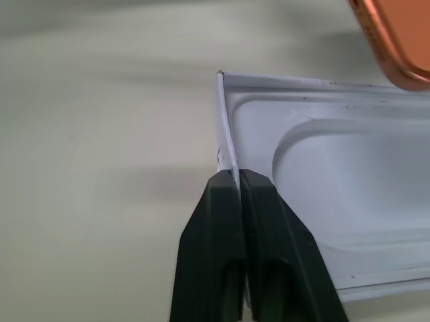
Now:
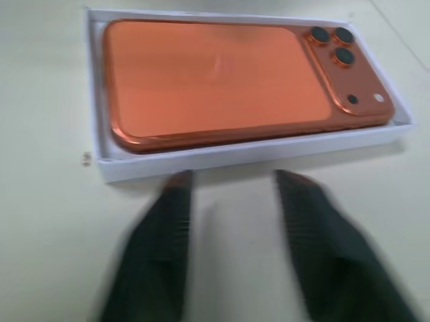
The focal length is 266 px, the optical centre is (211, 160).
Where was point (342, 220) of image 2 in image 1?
on the gripper
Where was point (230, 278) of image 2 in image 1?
out of view
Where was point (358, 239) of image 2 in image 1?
on the gripper
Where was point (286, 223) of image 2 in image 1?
on the gripper
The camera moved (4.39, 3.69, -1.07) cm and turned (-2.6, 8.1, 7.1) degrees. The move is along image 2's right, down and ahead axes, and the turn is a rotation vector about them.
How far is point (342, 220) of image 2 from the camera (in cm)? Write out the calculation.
In image 1: it moves with the camera, so can't triangulate
Depth ≈ 6.7 cm
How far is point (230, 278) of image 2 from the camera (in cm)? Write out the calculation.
In image 1: out of view, so can't triangulate
Depth ≈ 9.6 cm
